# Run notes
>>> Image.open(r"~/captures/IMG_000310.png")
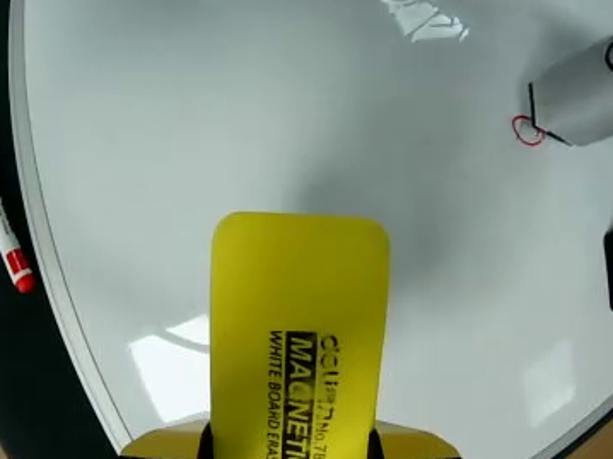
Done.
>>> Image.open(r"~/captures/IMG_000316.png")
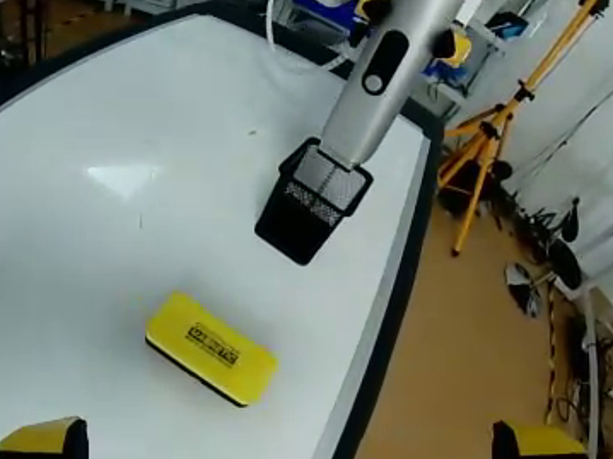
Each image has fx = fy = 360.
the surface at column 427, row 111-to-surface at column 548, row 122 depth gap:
1179 mm
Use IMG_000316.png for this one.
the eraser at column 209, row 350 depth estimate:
265 mm
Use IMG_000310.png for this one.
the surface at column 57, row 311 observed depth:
191 mm
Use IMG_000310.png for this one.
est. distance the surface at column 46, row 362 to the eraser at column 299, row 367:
208 mm
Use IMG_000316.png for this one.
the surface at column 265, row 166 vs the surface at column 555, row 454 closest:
The surface at column 555, row 454
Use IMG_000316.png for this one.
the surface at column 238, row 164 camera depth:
445 mm
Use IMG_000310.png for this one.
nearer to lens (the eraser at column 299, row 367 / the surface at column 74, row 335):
The eraser at column 299, row 367
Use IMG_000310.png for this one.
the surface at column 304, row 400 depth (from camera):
92 mm
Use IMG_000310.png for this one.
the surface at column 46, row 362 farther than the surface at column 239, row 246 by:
89 mm
